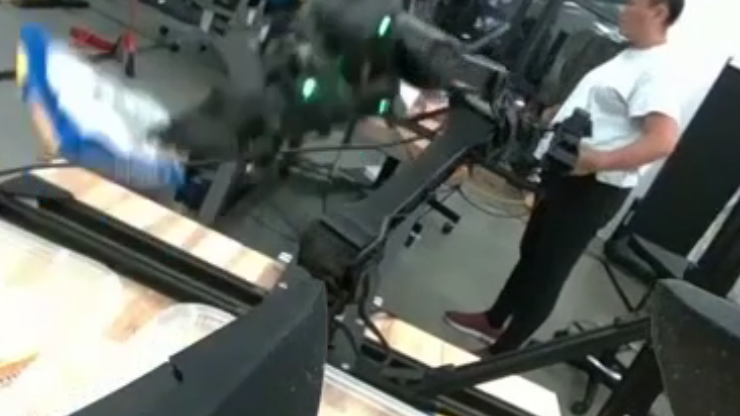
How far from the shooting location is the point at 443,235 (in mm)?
3935

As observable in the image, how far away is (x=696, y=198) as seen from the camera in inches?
163.43

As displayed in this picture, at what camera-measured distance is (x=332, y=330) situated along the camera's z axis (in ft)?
2.437

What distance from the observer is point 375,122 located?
1.953ft

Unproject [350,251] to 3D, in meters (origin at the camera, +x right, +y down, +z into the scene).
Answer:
(-0.019, 0.047, 0.716)

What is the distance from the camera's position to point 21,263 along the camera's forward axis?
1.610 feet

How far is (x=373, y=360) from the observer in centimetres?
77.1

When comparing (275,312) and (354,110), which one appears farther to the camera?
(354,110)

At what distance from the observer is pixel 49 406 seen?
380 millimetres

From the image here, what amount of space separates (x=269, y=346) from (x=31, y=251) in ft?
1.541

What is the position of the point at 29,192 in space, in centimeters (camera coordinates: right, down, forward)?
(-38.4, -1.8, 77.9)

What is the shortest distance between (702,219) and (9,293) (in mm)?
4345

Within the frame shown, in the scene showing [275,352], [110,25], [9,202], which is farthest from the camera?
[110,25]

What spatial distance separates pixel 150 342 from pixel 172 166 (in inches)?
6.89

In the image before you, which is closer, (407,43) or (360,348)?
(407,43)

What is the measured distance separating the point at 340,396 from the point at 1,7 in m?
4.116

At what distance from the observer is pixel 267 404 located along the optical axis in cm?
8.0
